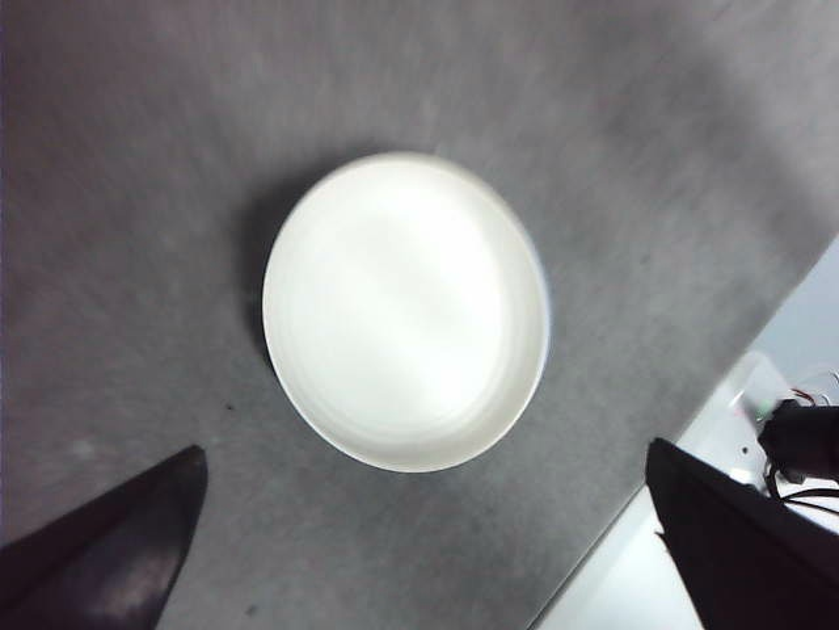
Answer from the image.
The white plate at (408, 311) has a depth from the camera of 40.7 cm.
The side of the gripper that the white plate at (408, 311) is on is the left.
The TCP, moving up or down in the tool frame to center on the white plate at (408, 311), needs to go 6.9 cm down.
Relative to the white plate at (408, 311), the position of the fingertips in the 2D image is lower.
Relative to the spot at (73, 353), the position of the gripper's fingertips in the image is lower.
